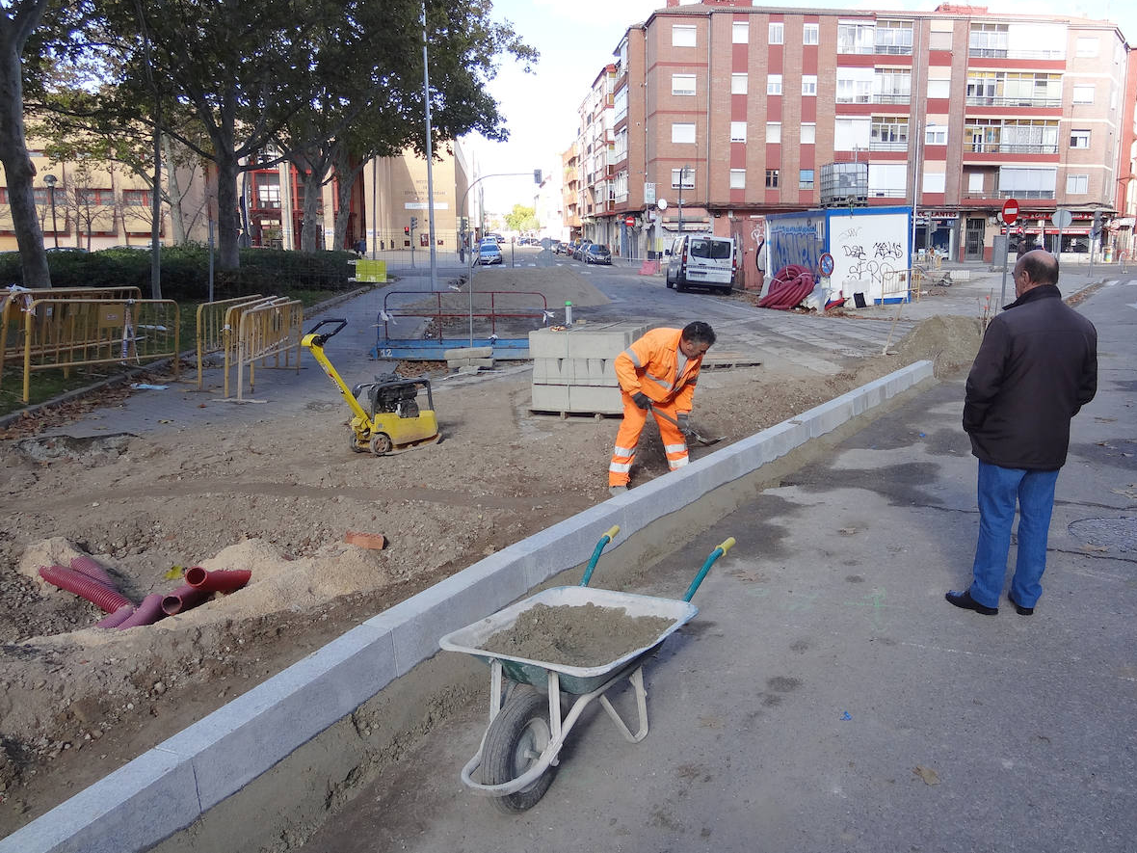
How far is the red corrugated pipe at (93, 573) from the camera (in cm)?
499.6
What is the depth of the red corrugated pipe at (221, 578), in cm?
480.1
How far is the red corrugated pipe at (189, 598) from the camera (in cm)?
459.4
